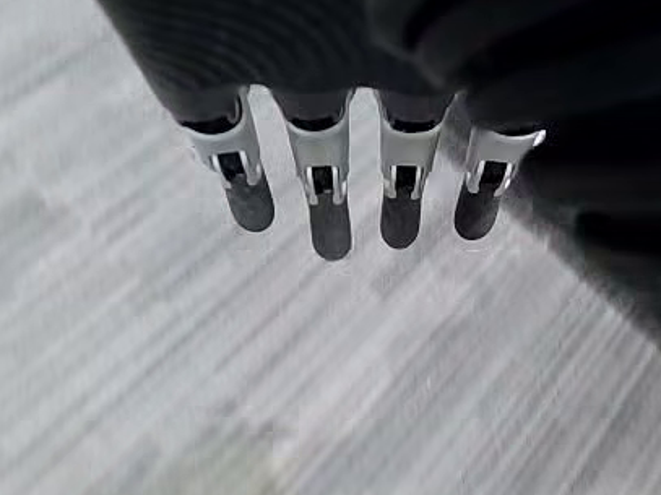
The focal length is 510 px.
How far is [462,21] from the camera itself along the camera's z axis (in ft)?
0.21

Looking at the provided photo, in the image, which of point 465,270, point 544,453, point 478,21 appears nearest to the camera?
point 478,21

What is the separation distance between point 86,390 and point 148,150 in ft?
0.93

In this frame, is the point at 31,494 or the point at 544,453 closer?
the point at 31,494

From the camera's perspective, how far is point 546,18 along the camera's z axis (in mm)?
58

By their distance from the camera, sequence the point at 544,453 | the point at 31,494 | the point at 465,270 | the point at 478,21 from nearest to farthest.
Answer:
the point at 478,21
the point at 31,494
the point at 544,453
the point at 465,270

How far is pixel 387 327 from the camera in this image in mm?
591

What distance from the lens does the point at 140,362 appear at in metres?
0.54

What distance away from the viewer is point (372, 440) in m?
0.54

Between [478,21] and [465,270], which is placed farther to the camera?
[465,270]

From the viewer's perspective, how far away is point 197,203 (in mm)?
615

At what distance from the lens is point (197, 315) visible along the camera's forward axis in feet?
1.85

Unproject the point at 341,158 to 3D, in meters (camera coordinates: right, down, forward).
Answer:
(0.004, -0.026, 0.152)

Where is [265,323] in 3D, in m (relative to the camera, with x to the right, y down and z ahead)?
(-0.073, 0.087, 0.572)

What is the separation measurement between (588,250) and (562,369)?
1.937 ft

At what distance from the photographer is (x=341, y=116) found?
0.14 meters

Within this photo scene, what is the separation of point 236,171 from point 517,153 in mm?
74

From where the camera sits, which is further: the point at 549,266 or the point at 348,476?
the point at 549,266

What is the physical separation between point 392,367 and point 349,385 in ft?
0.18

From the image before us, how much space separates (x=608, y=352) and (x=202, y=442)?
49.6 cm

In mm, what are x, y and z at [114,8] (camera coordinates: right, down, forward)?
(-31, -34, 81)

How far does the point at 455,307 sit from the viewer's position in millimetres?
612

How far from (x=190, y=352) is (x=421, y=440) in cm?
27.1
